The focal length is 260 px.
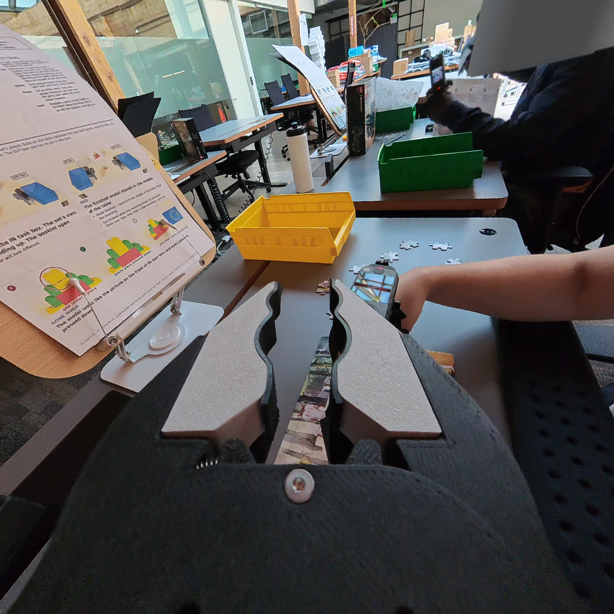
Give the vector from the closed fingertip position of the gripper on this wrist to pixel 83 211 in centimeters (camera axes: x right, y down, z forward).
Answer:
(-30.6, -11.7, 20.1)

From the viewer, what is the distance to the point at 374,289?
24.5 cm

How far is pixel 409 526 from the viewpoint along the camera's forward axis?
0.045 metres

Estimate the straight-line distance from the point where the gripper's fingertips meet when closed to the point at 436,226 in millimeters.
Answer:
667

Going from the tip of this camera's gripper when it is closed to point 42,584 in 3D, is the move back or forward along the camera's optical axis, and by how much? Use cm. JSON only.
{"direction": "back", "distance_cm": 11.0}

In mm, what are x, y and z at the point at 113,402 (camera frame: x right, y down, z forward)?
(-335, 165, 445)

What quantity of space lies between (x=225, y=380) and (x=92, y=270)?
0.395 metres

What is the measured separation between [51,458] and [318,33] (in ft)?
21.778

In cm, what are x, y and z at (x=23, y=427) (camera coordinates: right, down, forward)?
(-143.8, 61.1, 130.6)

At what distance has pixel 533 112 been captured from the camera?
76.7 centimetres

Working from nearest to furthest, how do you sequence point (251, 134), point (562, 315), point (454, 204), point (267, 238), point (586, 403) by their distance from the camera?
point (586, 403), point (562, 315), point (267, 238), point (454, 204), point (251, 134)

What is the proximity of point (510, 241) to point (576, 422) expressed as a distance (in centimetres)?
43.6

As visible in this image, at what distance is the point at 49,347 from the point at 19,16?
15.332 ft

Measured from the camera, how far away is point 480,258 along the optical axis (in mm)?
561

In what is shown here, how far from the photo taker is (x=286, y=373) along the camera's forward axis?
0.430 m

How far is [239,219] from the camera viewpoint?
71.3 cm

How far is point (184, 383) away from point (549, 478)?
36.8 centimetres

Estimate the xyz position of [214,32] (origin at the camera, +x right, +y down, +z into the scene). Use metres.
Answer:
(-1.779, -5.252, 4.934)

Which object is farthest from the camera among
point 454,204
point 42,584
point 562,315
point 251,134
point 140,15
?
point 140,15

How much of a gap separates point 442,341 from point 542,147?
2.722 feet

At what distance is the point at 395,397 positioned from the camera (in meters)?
0.072

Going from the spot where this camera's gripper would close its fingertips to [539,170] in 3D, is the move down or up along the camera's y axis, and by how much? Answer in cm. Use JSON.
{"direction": "up", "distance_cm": 43.9}

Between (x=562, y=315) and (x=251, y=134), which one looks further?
(x=251, y=134)

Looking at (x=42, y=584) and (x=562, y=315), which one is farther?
(x=562, y=315)

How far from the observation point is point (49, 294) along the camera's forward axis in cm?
31.9

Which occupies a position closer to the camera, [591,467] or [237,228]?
[591,467]

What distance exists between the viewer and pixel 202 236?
492mm
